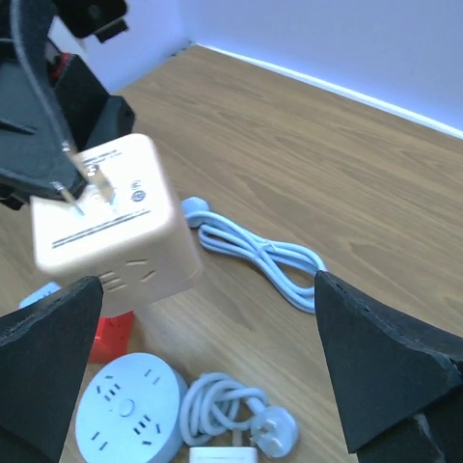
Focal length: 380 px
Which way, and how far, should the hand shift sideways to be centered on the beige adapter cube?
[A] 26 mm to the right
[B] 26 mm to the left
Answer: B
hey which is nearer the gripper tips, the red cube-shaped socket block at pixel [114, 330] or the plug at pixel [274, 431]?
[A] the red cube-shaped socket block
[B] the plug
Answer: B
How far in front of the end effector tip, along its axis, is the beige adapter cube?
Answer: 6 mm
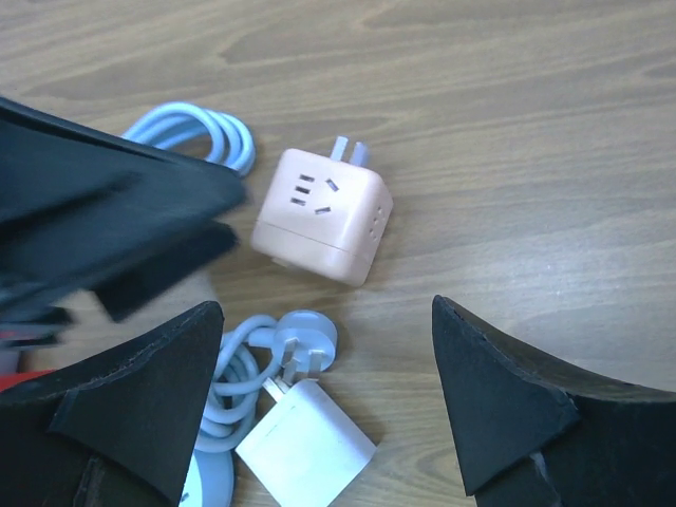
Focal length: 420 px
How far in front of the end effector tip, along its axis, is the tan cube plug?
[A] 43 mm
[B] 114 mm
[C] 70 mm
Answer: C
